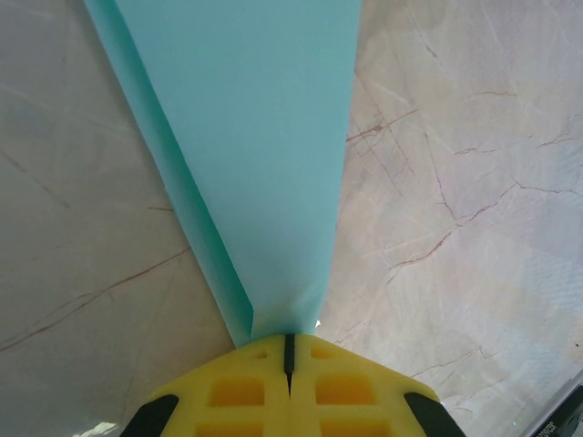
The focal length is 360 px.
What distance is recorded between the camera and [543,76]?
12.0cm

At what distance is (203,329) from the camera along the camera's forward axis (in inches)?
3.06

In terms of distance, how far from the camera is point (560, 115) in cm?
13.7

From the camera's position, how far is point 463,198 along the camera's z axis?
11.8 cm

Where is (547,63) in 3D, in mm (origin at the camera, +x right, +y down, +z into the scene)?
(87, -52, 118)

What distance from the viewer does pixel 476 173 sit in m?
0.118

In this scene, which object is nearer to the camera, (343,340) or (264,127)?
(264,127)

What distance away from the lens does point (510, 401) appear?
0.242 meters

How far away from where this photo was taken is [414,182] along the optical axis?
0.101 metres

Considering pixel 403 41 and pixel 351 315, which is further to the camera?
pixel 351 315

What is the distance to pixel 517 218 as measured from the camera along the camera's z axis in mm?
147

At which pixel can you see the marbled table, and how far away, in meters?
[474,182], 0.119 meters

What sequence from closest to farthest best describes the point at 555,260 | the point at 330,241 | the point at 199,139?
1. the point at 199,139
2. the point at 330,241
3. the point at 555,260

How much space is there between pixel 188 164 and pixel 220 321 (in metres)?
0.037

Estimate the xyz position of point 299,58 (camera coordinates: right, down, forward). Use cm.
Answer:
(0.2, -3.1, 6.8)

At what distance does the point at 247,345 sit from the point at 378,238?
46 mm

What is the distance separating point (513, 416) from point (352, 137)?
11.38 inches

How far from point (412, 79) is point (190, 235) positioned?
6.4 centimetres
